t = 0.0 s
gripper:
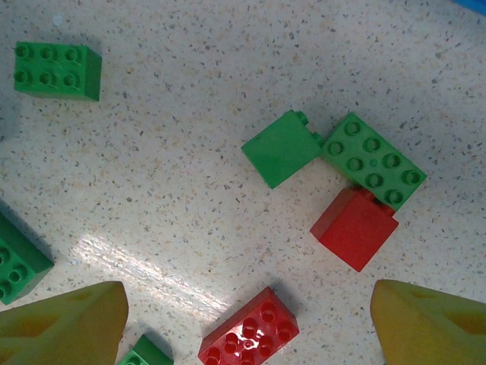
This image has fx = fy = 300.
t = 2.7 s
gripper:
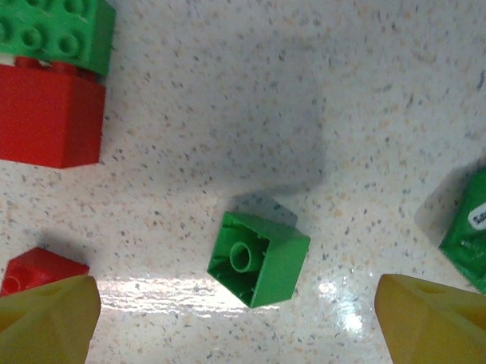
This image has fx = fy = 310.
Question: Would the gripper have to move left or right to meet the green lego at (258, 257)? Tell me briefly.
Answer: Right, I think.

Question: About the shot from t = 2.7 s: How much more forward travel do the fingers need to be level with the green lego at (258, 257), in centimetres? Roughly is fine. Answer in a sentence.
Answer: I'd say 4cm.

